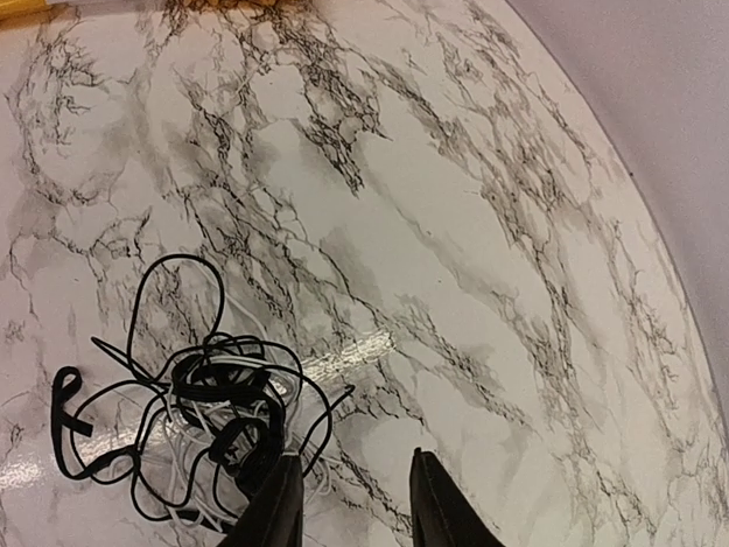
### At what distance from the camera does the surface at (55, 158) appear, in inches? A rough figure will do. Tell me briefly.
8 inches, roughly.

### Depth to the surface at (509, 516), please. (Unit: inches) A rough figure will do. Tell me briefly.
Close to 9 inches.

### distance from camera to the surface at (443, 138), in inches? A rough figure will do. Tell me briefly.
Approximately 12 inches.

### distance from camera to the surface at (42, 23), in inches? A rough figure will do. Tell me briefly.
Around 9 inches.

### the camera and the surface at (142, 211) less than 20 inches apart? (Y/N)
Y.

